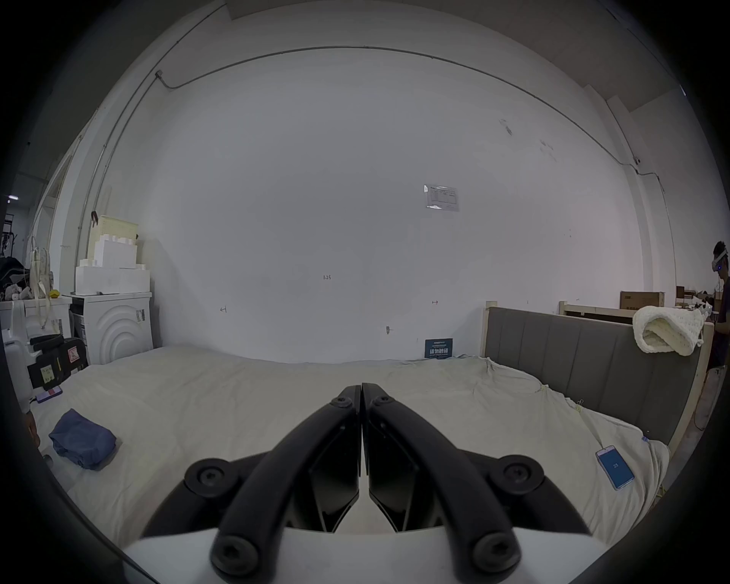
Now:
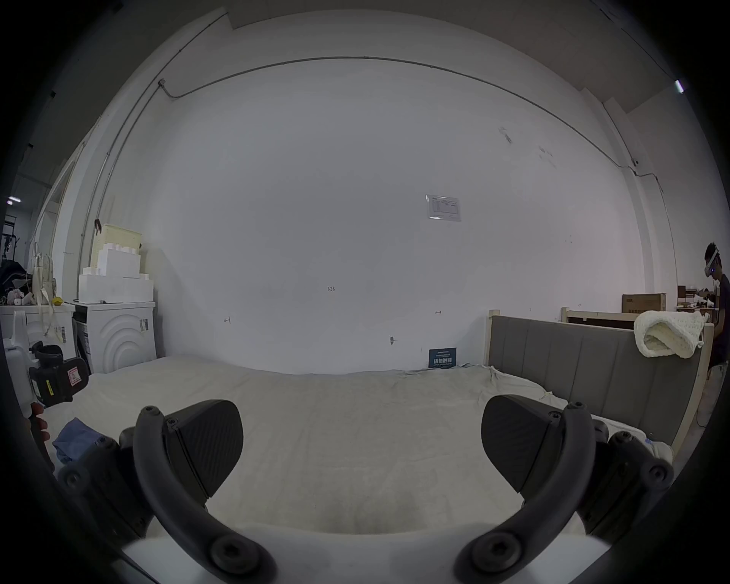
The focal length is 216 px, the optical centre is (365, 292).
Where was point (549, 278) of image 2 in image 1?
[548, 271]
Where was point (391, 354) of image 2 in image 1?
[387, 344]
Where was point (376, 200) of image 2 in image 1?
[373, 188]
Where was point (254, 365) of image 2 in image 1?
[249, 354]
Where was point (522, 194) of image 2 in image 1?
[521, 186]
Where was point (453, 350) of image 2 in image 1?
[449, 341]
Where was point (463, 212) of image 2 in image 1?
[462, 202]
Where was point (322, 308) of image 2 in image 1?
[317, 297]
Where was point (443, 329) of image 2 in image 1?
[439, 319]
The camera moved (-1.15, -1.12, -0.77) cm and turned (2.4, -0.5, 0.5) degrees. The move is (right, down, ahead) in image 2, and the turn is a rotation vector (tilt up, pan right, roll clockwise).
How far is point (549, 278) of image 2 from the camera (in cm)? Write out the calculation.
In image 1: (548, 271)
Lens distortion: too large to triangulate
Depth by eye ≈ 124.8 cm
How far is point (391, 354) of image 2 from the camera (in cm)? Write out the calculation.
In image 1: (387, 344)
Lens distortion: small
With the camera's turn undone = (387, 344) rotated by (-2.4, 0.5, -0.5) degrees = (390, 354)
Parallax in x = 390 - 391 = -1 px, too small to triangulate
Depth by eye ≈ 117.0 cm
